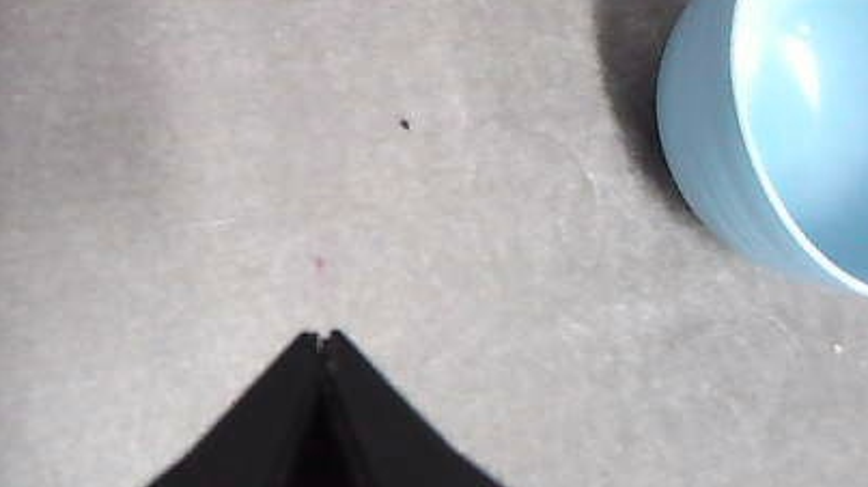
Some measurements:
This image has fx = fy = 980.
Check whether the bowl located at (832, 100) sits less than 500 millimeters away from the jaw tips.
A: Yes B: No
A
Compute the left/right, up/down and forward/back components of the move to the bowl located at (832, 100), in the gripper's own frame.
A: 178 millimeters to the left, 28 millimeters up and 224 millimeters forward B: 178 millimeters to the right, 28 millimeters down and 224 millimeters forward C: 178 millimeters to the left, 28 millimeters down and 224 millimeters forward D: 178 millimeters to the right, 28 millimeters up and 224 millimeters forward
B
